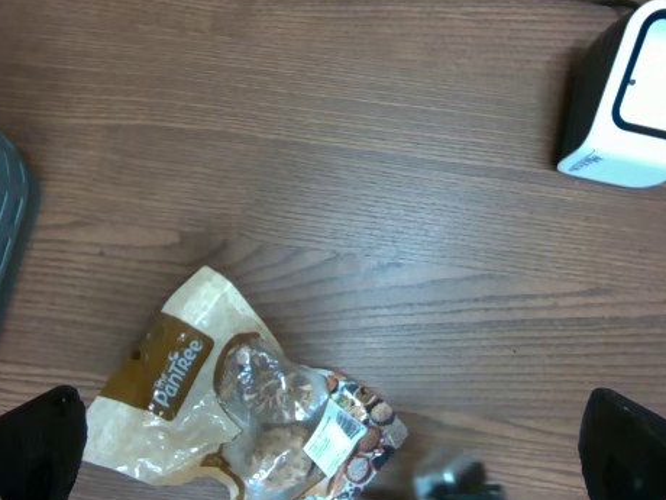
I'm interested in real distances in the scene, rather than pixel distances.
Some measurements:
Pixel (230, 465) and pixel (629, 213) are 40 centimetres apart.
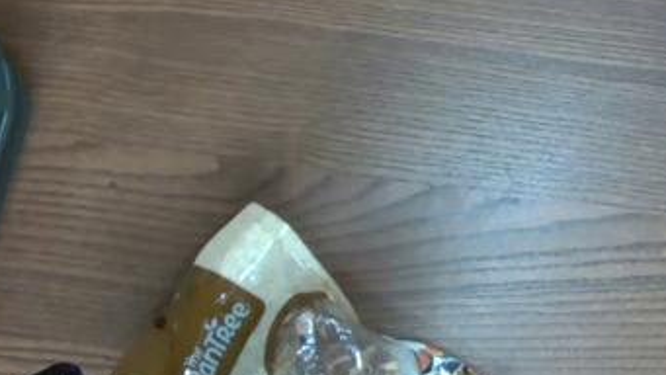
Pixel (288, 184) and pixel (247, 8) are 11 centimetres apart.
